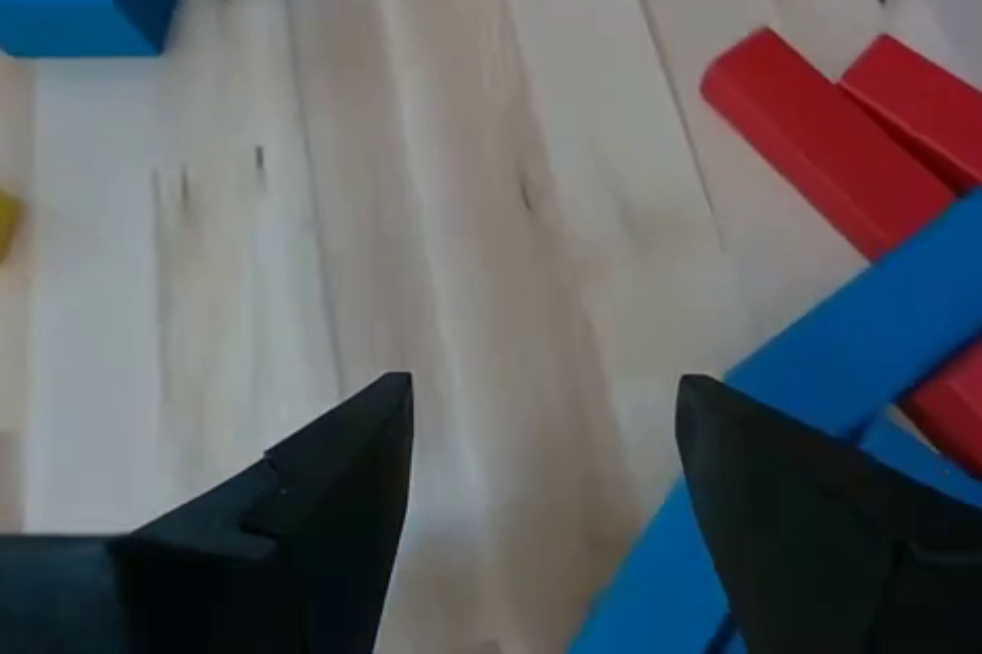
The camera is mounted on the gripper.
**Planning a pinch grasp on the red block at (859,176): how wide is it? [cm] A rough figure will do.**
approximately 3 centimeters

**Give me the longest visible dimension of the red block at (859,176). [cm] A rough figure will do.**
approximately 8 centimeters

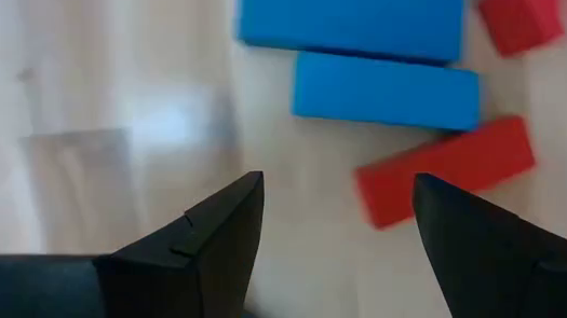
**Give me the longest visible dimension of the long blue block at (350,87). [cm] A rough figure will do.**
approximately 7 centimeters

